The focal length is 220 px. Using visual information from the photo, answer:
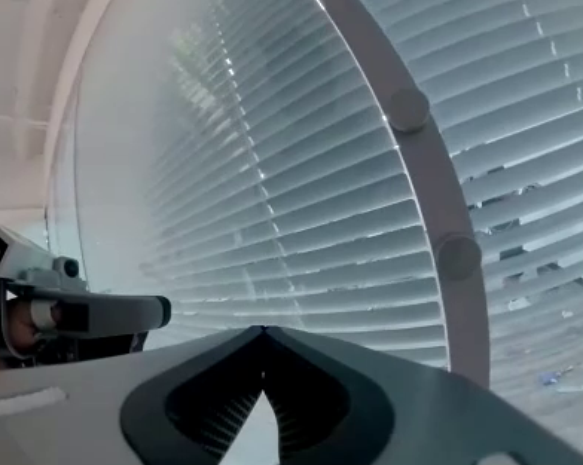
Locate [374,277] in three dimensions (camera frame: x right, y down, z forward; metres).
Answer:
(0.091, 0.050, 0.243)

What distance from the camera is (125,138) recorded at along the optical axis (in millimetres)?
497

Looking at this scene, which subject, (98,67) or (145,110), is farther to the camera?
(98,67)

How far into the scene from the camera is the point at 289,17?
25.0 cm

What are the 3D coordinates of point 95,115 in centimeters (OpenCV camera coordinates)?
(-73.5, -44.1, 60.7)

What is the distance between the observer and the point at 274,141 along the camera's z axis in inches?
11.48

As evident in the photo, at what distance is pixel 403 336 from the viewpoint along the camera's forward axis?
0.230 m

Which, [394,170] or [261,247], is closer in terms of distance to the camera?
[394,170]

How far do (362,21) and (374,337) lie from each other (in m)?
0.364

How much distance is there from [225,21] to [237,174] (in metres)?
0.303

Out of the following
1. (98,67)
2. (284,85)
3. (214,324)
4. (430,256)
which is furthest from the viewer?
(98,67)

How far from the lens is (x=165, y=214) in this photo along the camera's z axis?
0.423 meters

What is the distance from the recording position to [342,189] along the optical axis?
0.252 metres

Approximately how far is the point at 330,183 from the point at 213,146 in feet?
0.707

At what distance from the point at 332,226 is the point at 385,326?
130mm

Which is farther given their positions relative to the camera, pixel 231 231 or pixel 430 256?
pixel 231 231

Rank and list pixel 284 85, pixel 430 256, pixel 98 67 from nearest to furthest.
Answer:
pixel 430 256, pixel 284 85, pixel 98 67

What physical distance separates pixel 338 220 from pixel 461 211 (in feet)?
0.419

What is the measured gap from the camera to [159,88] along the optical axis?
0.407 m

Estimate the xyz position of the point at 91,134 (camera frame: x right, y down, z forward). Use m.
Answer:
(-0.765, -0.373, 0.629)

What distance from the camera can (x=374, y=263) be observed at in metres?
0.242

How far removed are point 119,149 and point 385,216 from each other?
69.3 cm

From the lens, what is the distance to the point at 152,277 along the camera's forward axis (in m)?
0.472
